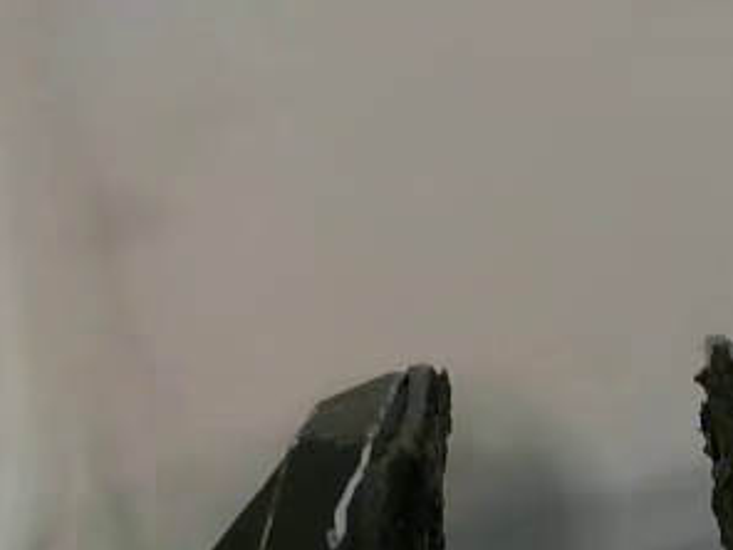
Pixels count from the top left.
Question: The point at (719, 382) and the point at (11, 70): which of them is farther from the lens? Use a full sentence.
Answer: Of the point at (719, 382) and the point at (11, 70), the more remote from the camera is the point at (11, 70).

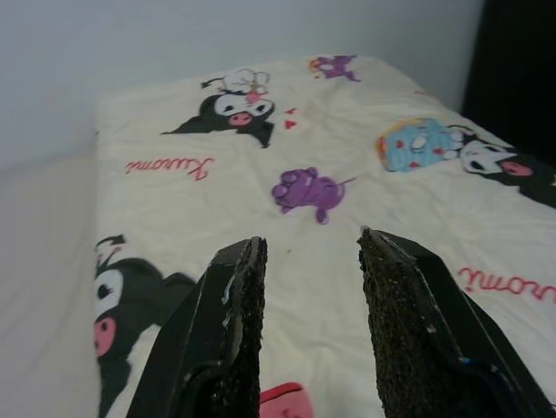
Question: The point at (159, 172) and the point at (353, 360): which of them is farther from the lens? Use a full sentence.
Answer: Of the point at (159, 172) and the point at (353, 360), the more remote from the camera is the point at (159, 172).

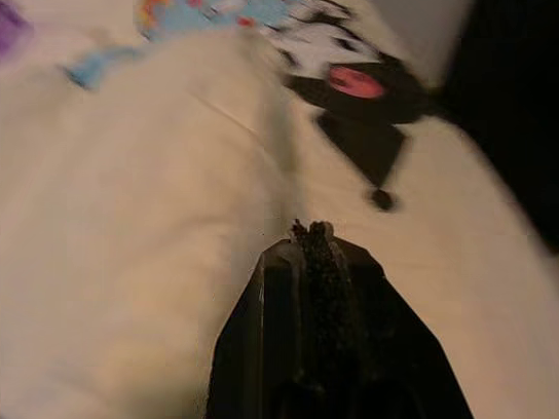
Question: The point at (232, 252) and the point at (386, 241): which of them is farther from the lens? Use a full sentence.
Answer: Of the point at (232, 252) and the point at (386, 241), the more remote from the camera is the point at (386, 241).

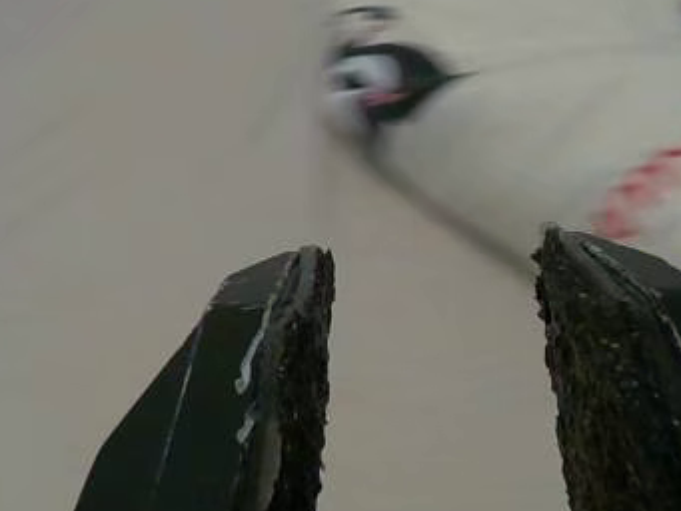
Question: The point at (228, 184) and the point at (644, 368): which of them is farther from the lens? Use a full sentence.
Answer: Of the point at (228, 184) and the point at (644, 368), the more remote from the camera is the point at (228, 184).

